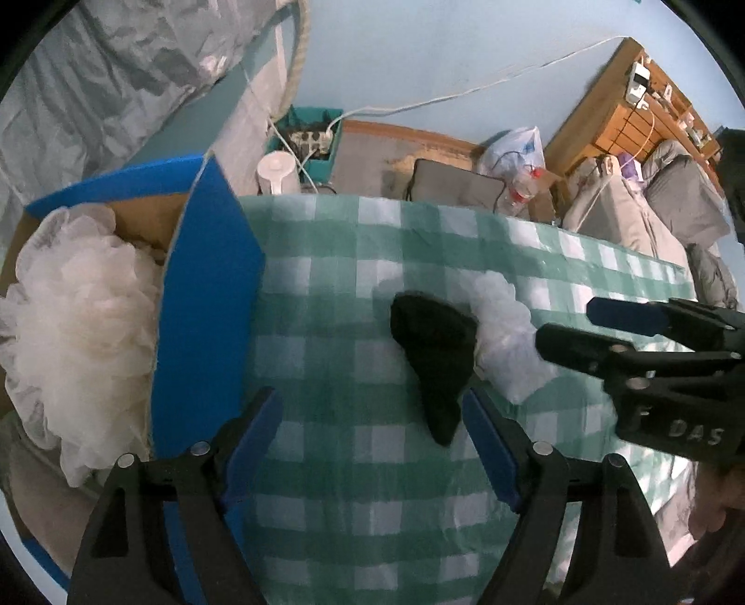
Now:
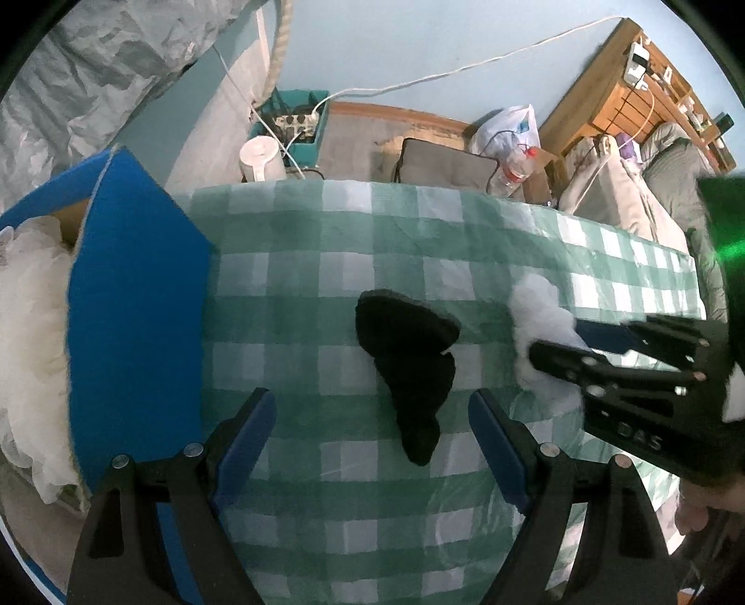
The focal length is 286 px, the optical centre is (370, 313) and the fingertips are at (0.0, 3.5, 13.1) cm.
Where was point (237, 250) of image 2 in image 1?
[282, 254]
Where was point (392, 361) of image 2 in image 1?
[421, 353]
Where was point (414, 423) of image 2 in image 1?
[438, 409]
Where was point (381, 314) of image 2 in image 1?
[412, 311]
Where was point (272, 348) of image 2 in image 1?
[312, 341]
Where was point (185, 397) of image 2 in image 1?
[231, 381]
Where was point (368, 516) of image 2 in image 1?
[393, 498]
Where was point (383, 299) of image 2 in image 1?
[415, 298]
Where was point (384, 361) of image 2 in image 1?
[414, 353]
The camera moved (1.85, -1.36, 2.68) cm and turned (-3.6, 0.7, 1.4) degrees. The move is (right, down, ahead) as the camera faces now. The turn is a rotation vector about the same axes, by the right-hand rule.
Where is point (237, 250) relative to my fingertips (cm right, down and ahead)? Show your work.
Match in image 1: (282, 254)
Lens distortion: too large to triangulate
Estimated depth ≈ 17.5 cm
Right of the camera ≈ -9.0 cm
Down from the camera ≈ -4.2 cm
Offset = (right, down, depth) - fingertips = (-9.0, -4.2, 17.5) - (0.0, 3.5, 13.1) = (-9.0, -7.7, 4.4) cm
Would closing now pinch that exact spot? no
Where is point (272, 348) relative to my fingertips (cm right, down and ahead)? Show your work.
Match in image 1: (312, 341)
Lens distortion: too large to triangulate
Estimated depth ≈ 16.6 cm
Right of the camera ≈ -6.0 cm
Down from the camera ≈ 2.1 cm
Offset = (right, down, depth) - fingertips = (-6.0, 2.1, 16.6) - (0.0, 3.5, 13.1) = (-6.0, -1.4, 3.5) cm
Would closing now pinch that exact spot? no
